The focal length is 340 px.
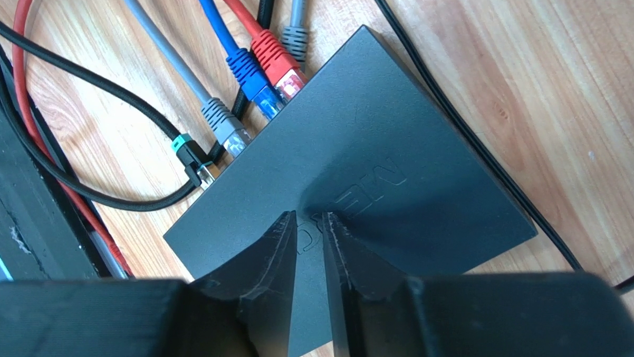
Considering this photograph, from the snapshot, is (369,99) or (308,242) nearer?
(369,99)

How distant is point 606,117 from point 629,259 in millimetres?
57

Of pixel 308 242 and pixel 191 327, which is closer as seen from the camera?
pixel 191 327

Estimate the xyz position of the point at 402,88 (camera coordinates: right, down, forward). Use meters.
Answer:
(0.031, -0.033, 0.125)

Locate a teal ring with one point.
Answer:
[181,141]

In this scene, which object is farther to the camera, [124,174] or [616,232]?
[124,174]

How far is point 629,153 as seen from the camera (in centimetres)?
12.5

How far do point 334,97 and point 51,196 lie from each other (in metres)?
0.264

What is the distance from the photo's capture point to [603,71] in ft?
0.402

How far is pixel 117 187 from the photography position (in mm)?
240

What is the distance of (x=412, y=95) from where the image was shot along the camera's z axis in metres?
0.124

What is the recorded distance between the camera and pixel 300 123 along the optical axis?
144 millimetres

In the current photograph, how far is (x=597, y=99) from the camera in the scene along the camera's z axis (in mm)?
125

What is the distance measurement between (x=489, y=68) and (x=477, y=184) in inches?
1.92

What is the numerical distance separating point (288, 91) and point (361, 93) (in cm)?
3.5

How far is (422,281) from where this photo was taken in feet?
0.112

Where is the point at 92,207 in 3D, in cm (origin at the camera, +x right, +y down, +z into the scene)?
(-18.0, 2.3, 26.7)

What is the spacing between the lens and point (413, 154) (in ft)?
0.426
